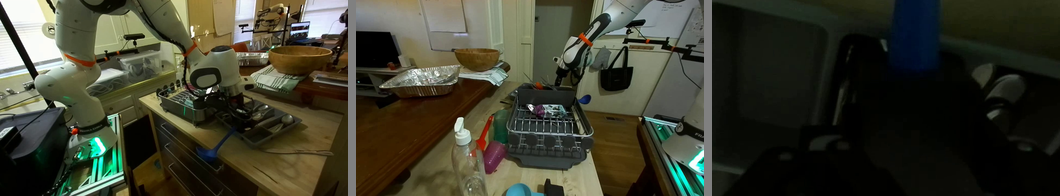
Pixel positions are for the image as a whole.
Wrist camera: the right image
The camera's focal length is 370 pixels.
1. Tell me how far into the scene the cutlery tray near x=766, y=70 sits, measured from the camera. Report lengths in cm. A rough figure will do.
Approximately 23 centimeters
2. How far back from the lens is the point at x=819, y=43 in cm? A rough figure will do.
Approximately 22 centimeters
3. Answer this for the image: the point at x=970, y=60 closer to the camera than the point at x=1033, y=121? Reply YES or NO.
YES
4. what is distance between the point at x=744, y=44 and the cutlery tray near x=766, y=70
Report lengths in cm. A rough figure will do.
Approximately 2 centimeters
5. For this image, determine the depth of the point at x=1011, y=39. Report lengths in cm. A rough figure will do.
Approximately 22 centimeters
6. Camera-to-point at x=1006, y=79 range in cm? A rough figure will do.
Approximately 23 centimeters
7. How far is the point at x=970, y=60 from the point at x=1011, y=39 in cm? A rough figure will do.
Approximately 6 centimeters
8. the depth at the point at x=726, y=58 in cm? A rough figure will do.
Approximately 21 centimeters
